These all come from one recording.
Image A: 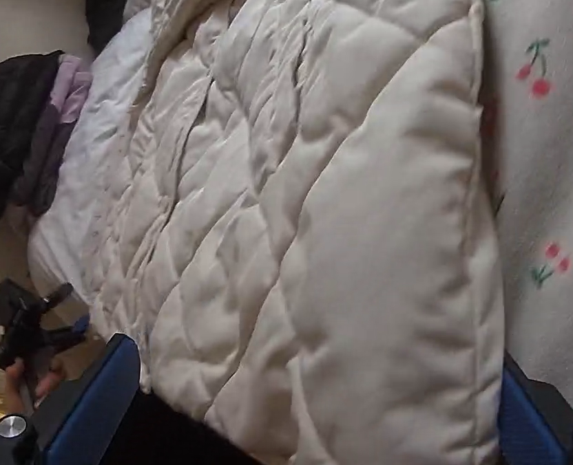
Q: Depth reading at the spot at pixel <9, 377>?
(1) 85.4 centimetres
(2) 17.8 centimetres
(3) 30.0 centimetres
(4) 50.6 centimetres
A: 4
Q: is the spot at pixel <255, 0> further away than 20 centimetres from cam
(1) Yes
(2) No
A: 1
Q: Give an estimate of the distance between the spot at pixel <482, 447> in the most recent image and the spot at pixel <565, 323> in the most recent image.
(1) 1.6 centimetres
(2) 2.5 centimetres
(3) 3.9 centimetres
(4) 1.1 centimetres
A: 3
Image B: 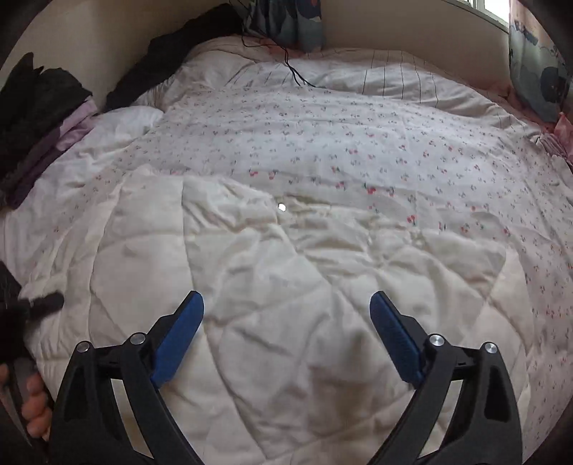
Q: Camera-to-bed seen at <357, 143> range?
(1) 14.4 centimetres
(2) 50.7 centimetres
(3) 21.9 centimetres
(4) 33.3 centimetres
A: 4
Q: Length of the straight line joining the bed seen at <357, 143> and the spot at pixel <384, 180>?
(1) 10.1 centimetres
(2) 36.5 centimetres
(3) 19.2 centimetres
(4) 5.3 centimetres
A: 1
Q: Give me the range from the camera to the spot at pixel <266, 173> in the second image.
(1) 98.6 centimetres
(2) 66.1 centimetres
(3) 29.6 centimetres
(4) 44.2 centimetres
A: 3
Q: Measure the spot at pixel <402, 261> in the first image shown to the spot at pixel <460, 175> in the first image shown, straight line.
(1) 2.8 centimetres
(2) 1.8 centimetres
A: 1
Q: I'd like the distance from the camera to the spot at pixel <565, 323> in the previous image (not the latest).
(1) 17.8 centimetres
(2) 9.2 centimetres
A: 2
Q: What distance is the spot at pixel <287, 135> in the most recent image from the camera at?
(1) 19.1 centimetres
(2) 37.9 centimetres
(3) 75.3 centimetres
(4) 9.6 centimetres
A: 2
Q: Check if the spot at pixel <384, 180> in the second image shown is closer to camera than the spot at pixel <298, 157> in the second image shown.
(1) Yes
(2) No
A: 1
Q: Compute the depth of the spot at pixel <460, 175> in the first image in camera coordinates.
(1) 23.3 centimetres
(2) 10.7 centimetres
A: 2
